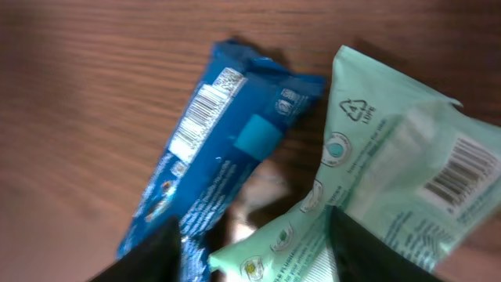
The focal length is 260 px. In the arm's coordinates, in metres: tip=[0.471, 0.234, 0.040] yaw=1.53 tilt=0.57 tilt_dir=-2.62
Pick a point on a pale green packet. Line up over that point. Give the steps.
Pale green packet: pixel (376, 94)
Spot straight below the gripper: (275, 207)
Offset right in the picture ≈ 0.045 m
Offset up in the picture ≈ 0.052 m
Picture right, in the arm's axes = (cos(yaw), sin(yaw)) = (cos(1.53), sin(1.53)) = (0.041, 0.999)
Picture up, in the arm's axes = (-sin(yaw), cos(yaw)) = (-0.999, 0.041)
Move = offset right × picture right + offset up × picture up = 0.045 × (0.041, 0.999) + 0.052 × (-0.999, 0.041) = (-0.050, 0.047) m
Goal = tip + move = (0.471, 0.234) + (-0.050, 0.047) = (0.421, 0.281) m
Distance to move = √((-0.050)² + 0.047²) = 0.069 m
Lined up already (within 0.02 m)? 0.069 ≥ 0.02, so no
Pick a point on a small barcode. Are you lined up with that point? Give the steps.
Small barcode: pixel (468, 173)
Spot straight below the gripper: (275, 207)
Offset right in the picture ≈ 0.073 m
Offset up in the picture ≈ 0.024 m
Picture right, in the arm's axes = (cos(yaw), sin(yaw)) = (cos(1.53), sin(1.53)) = (0.041, 0.999)
Picture up, in the arm's axes = (-sin(yaw), cos(yaw)) = (-0.999, 0.041)
Move = offset right × picture right + offset up × picture up = 0.073 × (0.041, 0.999) + 0.024 × (-0.999, 0.041) = (-0.021, 0.074) m
Goal = tip + move = (0.471, 0.234) + (-0.021, 0.074) = (0.450, 0.308) m
Distance to move = √((-0.021)² + 0.074²) = 0.077 m
Lined up (within 0.02 m)? 0.077 ≥ 0.02, so no
